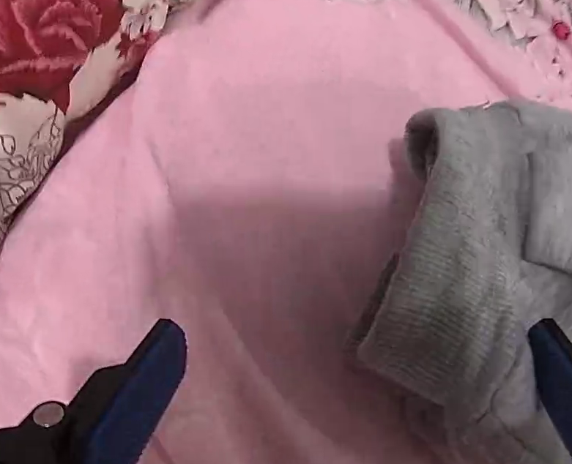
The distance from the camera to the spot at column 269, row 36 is 0.220 m.
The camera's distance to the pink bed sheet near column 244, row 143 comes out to 0.193 m.
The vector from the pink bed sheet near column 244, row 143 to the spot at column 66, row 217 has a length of 0.083 m.
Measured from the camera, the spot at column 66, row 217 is 0.168 m away.
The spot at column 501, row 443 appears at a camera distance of 0.102 m.
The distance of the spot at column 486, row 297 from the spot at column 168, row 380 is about 0.085 m.
